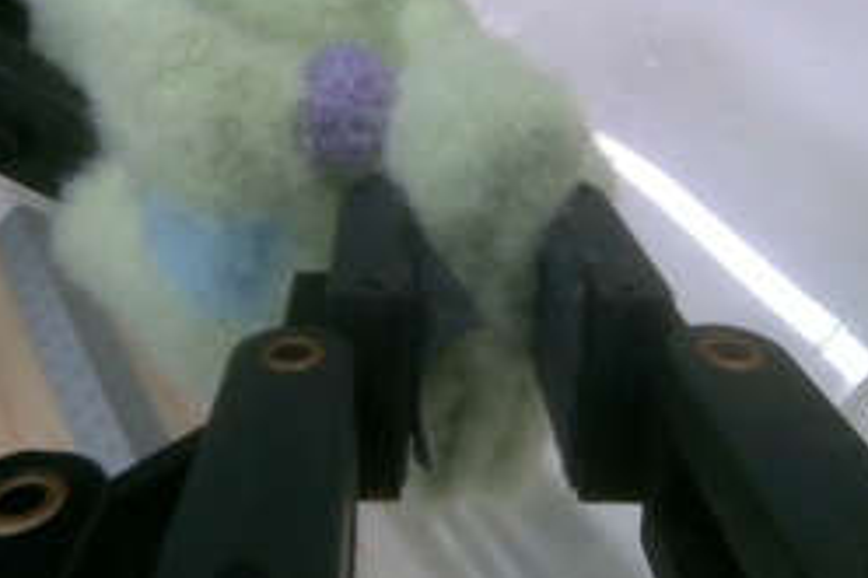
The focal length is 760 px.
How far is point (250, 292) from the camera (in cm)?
9.6
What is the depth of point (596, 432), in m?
0.076
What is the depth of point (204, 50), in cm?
9.0
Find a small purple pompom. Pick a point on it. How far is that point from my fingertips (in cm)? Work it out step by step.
Where the fingertips would meet: pixel (454, 222), depth ≈ 11.2 cm
Small purple pompom: pixel (348, 75), depth ≈ 9.1 cm
Forward = object depth - fingertip depth = 9.1 - 11.2 = -2.1 cm
Right of the fingertips ≈ -1.4 cm
Down from the fingertips ≈ -1.9 cm
Straight-line distance = √(forward² + right² + down²) = √((-2.1)² + (-1.4)² + (-1.9)²) = 3.2 cm
